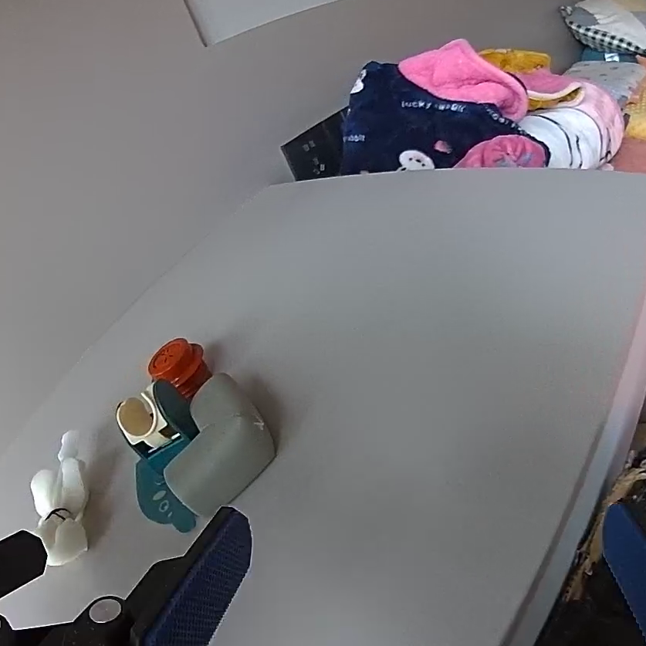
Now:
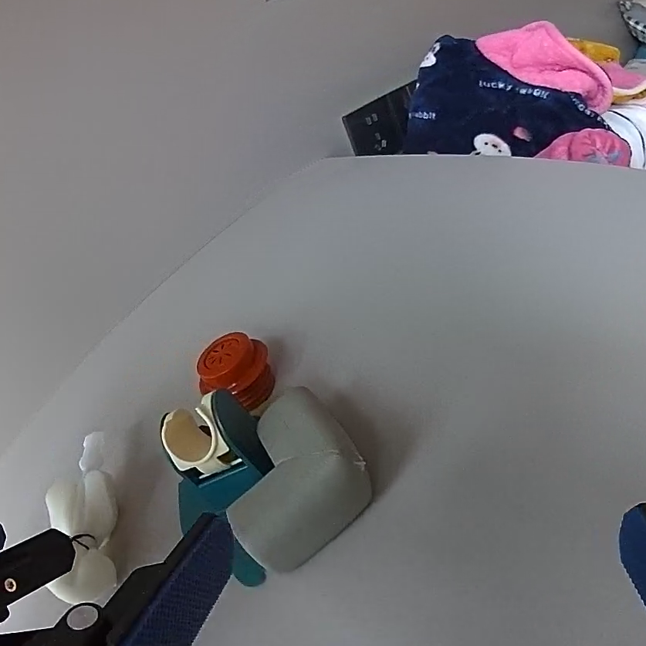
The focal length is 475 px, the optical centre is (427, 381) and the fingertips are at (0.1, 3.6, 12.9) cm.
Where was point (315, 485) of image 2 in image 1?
[227, 442]
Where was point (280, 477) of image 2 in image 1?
[202, 439]
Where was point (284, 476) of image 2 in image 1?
[205, 438]
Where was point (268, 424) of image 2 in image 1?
[196, 402]
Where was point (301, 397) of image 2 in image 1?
[220, 379]
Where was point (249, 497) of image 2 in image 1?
[180, 457]
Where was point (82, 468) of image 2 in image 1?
[60, 458]
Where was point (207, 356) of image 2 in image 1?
[155, 359]
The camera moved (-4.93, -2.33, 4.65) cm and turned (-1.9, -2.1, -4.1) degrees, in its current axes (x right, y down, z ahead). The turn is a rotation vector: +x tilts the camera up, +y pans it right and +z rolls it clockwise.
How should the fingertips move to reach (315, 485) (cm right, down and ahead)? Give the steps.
Same point in image 1: (227, 442)
Lens distortion: significant, but it mostly cancels in the depth
Corrected for the turn = (227, 442) rotated by (1.9, 2.1, 4.1) degrees = (245, 412)
Shift in y = 412 - 485 = -73 px
Pixels from centre = 412 - 381 = 31 px
Depth = (focal length * move down - pixels from centre * move ahead) / shift = (475 * (-2.33) - 31 * 4.65) / (-73) = (-1106.75 - 144.15) / (-73) = -1250.9 / (-73) = 17.1 cm
Right of the camera ≈ -4.2 cm
Down from the camera ≈ 3.8 cm
Offset = (right, down, depth) - fingertips = (-4.2, 3.8, 17.1) - (0.1, 3.6, 12.9) = (-4.3, 0.2, 4.2) cm
Between the fingers? no
